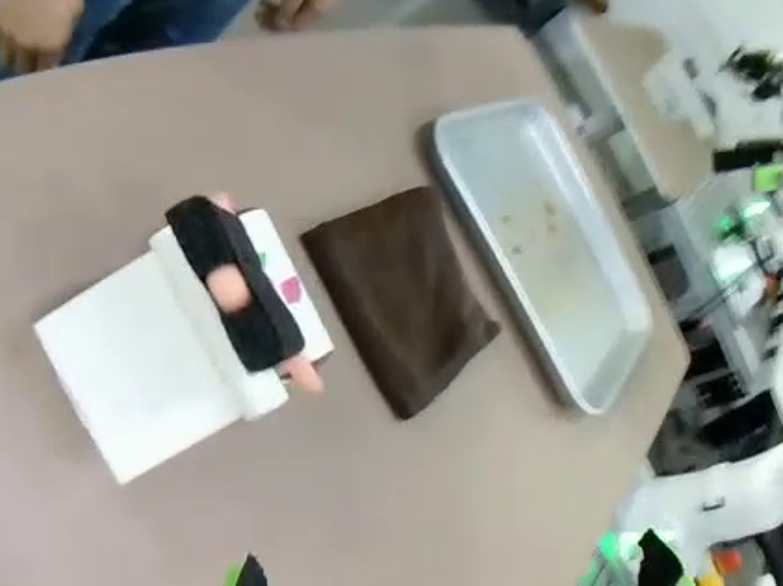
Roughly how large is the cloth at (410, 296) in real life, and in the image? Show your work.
Actual size ~ 16.0 cm
Edges: (365, 208), (452, 378)
Size in pixels = sqrt((452 - 365)**2 + (378 - 208)**2) = 191 px
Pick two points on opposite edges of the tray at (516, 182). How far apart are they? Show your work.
Actual size ~ 36.0 cm
Edges: (476, 109), (623, 382)
Size in pixels = sqrt((623 - 476)**2 + (382 - 109)**2) = 310 px
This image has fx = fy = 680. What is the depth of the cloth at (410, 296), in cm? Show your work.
Depth = focal length * actual size / size in pixels = 680 * 16.0 / 191 = 57.0 cm
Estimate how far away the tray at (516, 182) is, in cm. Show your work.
Depth = focal length * actual size / size in pixels = 680 * 36.0 / 310 = 79.0 cm
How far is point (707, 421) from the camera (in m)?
2.34
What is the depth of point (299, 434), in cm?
45.6
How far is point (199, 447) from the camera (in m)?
0.40
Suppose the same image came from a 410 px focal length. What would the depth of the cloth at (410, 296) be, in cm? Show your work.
Depth = focal length * actual size / size in pixels = 410 * 16.0 / 191 = 34.3 cm
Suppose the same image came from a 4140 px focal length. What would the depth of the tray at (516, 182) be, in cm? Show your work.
Depth = focal length * actual size / size in pixels = 4140 * 36.0 / 310 = 480.8 cm
